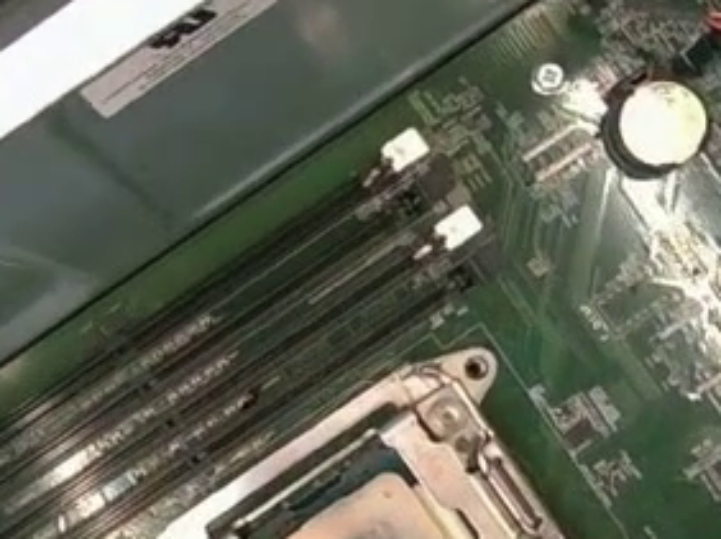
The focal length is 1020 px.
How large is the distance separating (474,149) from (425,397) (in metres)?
0.06

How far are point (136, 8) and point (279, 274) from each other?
14.7cm

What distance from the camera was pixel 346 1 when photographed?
0.16 m

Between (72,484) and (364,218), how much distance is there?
9.2cm

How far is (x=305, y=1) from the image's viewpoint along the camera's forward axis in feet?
0.48

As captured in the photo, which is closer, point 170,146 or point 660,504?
point 170,146

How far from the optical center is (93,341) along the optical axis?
234 millimetres

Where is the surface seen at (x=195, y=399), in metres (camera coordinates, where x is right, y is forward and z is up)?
(-0.038, 0.232, -0.030)

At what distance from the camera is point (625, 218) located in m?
0.24

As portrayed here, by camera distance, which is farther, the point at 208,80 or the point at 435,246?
the point at 435,246

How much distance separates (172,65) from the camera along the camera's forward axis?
136 mm

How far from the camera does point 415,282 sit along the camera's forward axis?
0.778 feet

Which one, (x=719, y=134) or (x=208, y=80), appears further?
(x=719, y=134)

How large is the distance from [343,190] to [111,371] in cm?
6.8

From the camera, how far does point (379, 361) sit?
236mm

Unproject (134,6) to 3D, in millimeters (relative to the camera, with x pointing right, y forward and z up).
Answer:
(-20, 90, 23)

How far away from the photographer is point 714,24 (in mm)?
225

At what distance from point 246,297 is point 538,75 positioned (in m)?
0.09

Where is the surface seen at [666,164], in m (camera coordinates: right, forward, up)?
(0.069, 0.238, 0.024)

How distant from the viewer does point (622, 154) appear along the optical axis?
0.793 feet

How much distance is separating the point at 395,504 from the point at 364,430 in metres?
0.02
